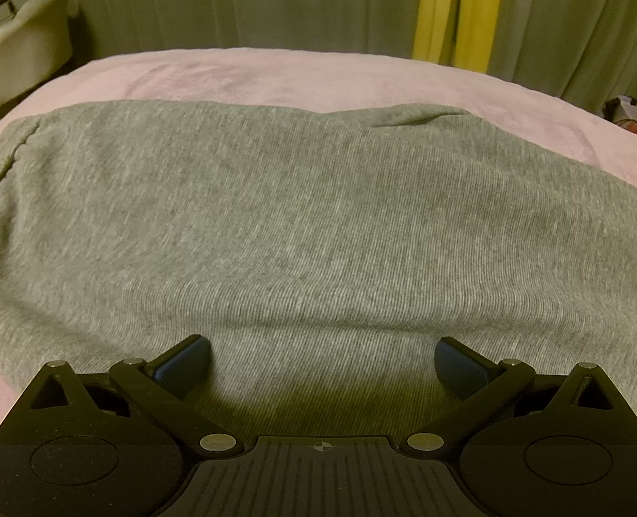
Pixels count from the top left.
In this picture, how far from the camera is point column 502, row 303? Around 13.1 centimetres.
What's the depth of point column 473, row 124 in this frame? Around 19.2 centimetres.
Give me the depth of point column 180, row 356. Around 10.9 centimetres.
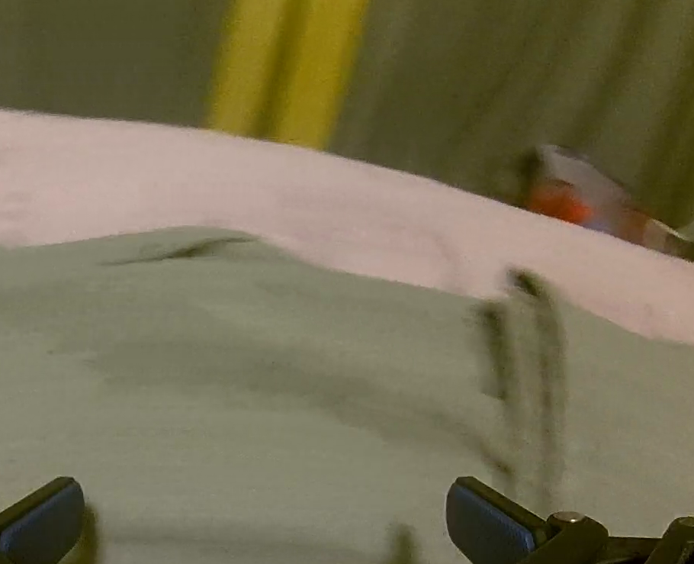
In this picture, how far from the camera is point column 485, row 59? Around 107.7 centimetres.
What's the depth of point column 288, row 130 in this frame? Around 110.4 centimetres.
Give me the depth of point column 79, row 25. Around 91.9 centimetres.
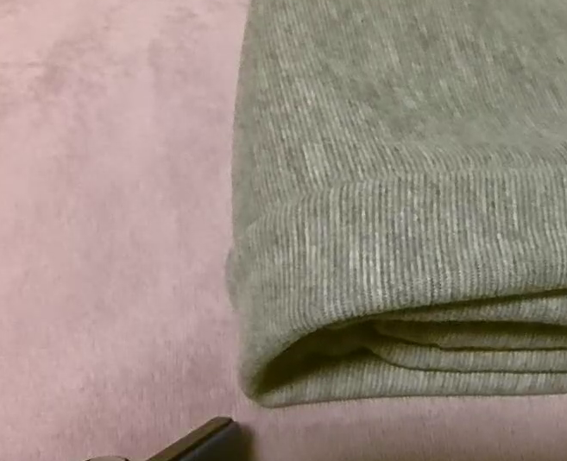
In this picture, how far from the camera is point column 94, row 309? Around 19.1 centimetres.
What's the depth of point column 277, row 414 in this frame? Around 16.3 centimetres.
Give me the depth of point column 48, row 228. Around 21.2 centimetres.
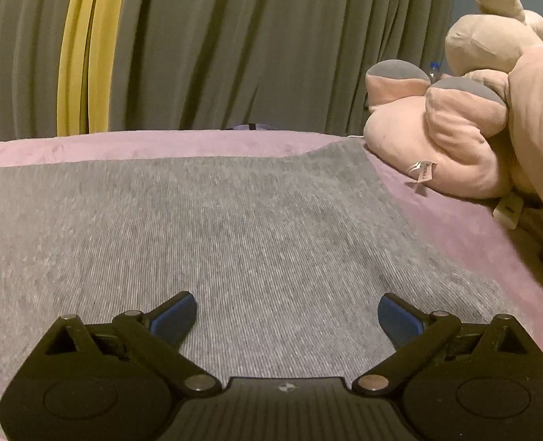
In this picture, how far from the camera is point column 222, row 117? Around 102.0 centimetres.
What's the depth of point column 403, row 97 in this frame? Around 38.9 centimetres.
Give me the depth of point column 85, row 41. Around 72.2 centimetres.
